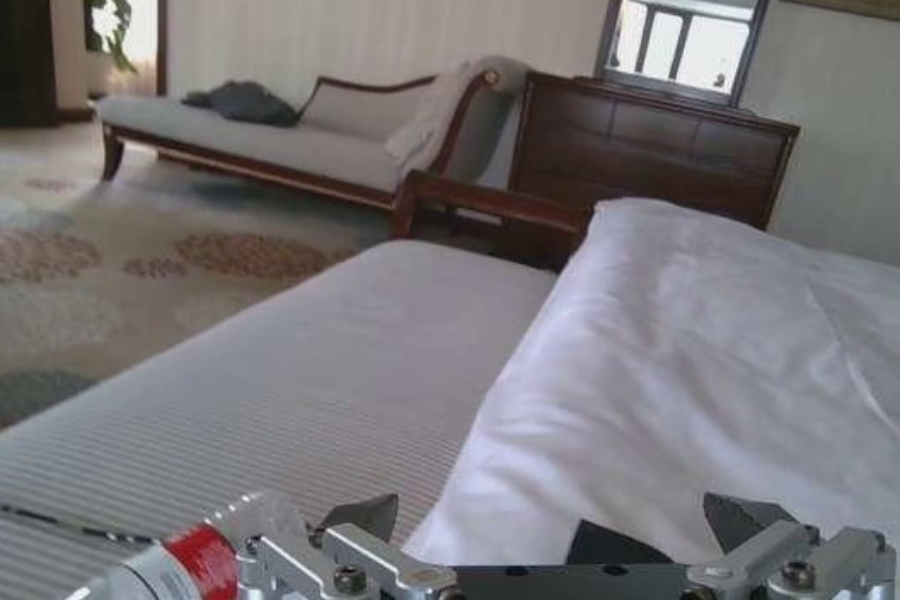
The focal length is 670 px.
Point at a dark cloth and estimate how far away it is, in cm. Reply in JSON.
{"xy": [246, 101], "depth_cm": 309.8}
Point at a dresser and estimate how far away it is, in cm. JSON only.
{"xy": [599, 140], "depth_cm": 286.4}
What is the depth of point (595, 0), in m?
3.097
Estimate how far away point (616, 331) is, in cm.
69.8
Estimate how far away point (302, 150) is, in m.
2.887
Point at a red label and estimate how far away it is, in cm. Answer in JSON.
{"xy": [203, 553], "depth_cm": 43.8}
